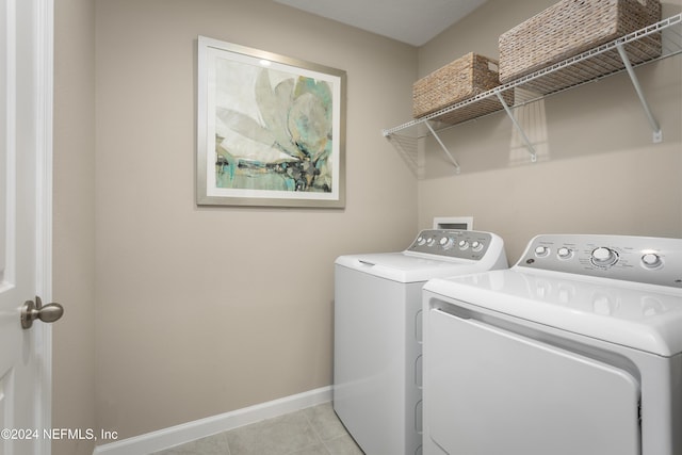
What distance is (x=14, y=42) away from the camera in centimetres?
72

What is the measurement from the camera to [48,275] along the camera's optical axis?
2.89ft

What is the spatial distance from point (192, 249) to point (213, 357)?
1.94 ft

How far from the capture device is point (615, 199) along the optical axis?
1.31m

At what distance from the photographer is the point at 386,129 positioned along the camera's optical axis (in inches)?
86.9

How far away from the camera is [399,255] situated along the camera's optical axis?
186cm

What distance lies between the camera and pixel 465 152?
1989mm

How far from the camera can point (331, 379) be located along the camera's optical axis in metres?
2.05

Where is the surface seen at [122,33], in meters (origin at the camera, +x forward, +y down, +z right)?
(1.49, -0.91, -1.03)

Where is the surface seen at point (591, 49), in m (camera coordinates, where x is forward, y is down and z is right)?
(1.12, -0.63, 0.88)

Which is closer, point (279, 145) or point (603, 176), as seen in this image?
point (603, 176)

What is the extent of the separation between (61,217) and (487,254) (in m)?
1.65

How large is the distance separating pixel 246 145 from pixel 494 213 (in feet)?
4.73

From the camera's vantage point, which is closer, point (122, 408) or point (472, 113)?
point (122, 408)

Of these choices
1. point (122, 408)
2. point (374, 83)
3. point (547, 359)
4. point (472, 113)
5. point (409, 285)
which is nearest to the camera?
point (547, 359)

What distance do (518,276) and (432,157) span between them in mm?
1236

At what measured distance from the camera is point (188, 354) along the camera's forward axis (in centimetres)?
165

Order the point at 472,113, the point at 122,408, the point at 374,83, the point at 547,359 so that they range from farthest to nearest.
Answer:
the point at 374,83
the point at 472,113
the point at 122,408
the point at 547,359

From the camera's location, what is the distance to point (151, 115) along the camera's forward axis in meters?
1.56

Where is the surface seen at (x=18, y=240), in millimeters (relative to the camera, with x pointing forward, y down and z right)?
(746, 30, -756)

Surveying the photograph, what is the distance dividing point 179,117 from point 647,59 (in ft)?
6.59

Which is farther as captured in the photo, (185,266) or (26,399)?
(185,266)

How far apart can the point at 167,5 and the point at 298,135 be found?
0.89 meters
